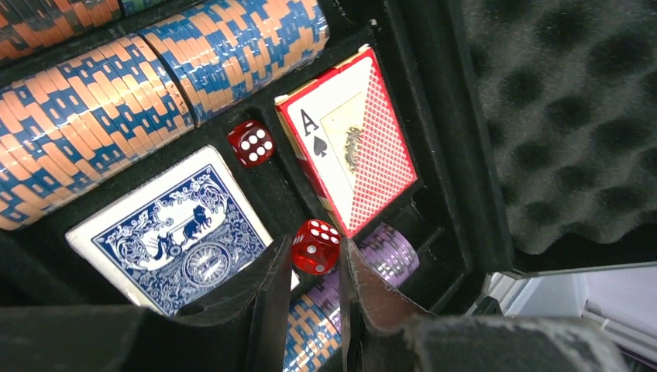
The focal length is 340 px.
**Question:** How far away does the spot at (270, 59) sit from the point where this was shot?
**Answer:** The z-distance from the camera to the spot at (270, 59) is 5.4 in.

**Question:** Depth of the spot at (296, 153) from the viewer?
**Answer:** Seen from the camera, the spot at (296, 153) lies at a depth of 7.0 in.

**Question:** What is the distance between the camera and the spot at (614, 260)?
**Answer:** The spot at (614, 260) is at a depth of 9.4 in.

**Question:** Is distance camera to the spot at (305, 87) smaller than 3.8 in?
**Answer:** No

**Question:** The spot at (74, 74) or the spot at (336, 74): which one is farther away from the camera?
**Answer:** Comparing how far the spot at (74, 74) and the spot at (336, 74) are from the camera, the farther is the spot at (336, 74).

**Question:** How far is the spot at (270, 59) located from the spot at (74, 74)?
**Answer:** The distance from the spot at (270, 59) to the spot at (74, 74) is 2.6 in.

**Question:** Depth of the spot at (27, 296) from the viewer?
**Answer:** The range from the camera to the spot at (27, 296) is 4.3 in.

